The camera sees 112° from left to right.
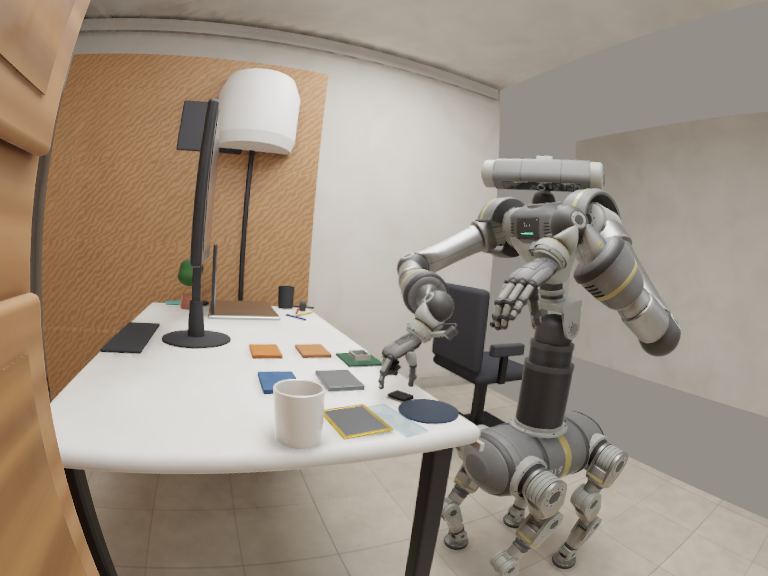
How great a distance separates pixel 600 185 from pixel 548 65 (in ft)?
7.679

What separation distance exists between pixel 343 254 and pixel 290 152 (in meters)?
0.916

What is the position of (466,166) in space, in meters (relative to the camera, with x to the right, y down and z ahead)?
(0.694, -1.022, 3.151)

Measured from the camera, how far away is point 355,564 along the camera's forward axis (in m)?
1.155

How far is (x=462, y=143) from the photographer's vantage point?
3112mm

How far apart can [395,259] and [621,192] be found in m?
2.942

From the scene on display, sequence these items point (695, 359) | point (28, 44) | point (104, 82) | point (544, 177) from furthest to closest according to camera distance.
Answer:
point (695, 359), point (104, 82), point (544, 177), point (28, 44)

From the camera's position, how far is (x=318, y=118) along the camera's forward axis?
85.88 inches

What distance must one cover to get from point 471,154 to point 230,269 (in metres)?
2.188

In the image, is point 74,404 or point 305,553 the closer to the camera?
point 74,404

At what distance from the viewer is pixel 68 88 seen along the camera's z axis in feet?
5.052

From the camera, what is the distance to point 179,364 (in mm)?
929

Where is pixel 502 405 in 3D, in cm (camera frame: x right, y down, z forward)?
(91.9, 91.1, 286.3)

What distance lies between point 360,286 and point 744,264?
3.507 m

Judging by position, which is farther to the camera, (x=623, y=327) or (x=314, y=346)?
(x=623, y=327)

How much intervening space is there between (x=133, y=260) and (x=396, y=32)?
2.298 m

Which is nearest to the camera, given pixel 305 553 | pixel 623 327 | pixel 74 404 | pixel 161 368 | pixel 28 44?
pixel 28 44

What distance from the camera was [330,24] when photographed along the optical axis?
233.0cm

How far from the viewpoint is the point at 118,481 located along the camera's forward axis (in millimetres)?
1349

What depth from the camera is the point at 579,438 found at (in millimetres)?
1108

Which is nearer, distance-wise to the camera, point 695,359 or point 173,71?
point 173,71

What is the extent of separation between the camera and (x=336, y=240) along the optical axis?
2.781 metres

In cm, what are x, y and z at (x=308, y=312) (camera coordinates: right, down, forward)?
(-37.0, 12.0, 190.0)
